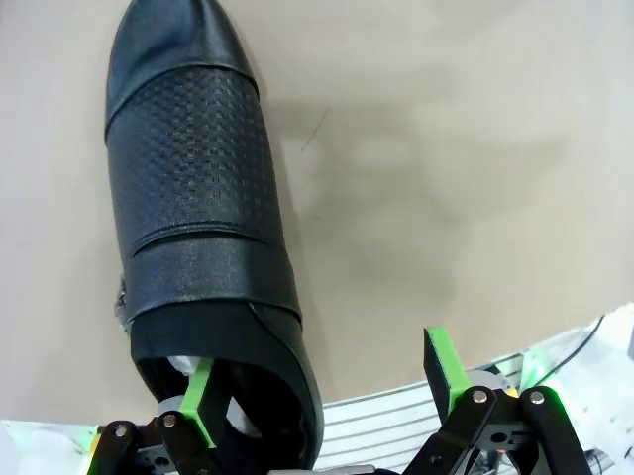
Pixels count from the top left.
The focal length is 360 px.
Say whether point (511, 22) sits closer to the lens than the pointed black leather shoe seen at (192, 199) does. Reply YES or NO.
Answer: NO
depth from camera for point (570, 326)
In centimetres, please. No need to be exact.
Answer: 24 centimetres from the camera.
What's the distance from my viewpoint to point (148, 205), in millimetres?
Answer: Somewhere near 126 millimetres.
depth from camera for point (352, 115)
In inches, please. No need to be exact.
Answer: It's about 7 inches away.
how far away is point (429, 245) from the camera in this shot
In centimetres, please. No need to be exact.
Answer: Close to 21 centimetres.
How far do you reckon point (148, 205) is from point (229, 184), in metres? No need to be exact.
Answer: Roughly 0.03 metres.
